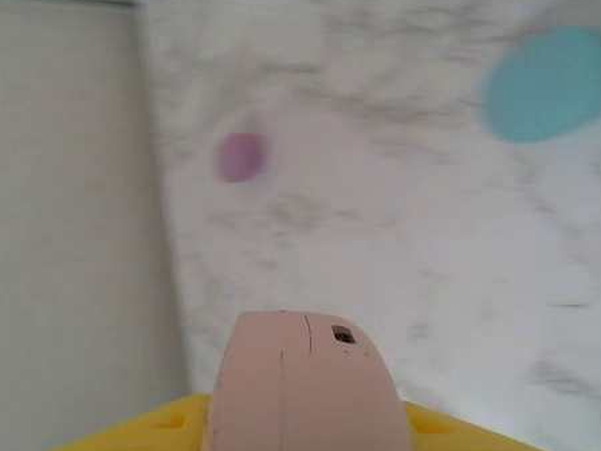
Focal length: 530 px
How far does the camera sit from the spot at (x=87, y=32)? 75.5 centimeters
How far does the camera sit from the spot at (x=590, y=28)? 22.2 centimeters
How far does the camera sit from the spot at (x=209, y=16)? 54.1 centimeters
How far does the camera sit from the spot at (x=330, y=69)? 37.8 centimeters
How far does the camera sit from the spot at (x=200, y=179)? 61.1 centimeters
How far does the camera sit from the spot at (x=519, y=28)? 24.9 centimeters
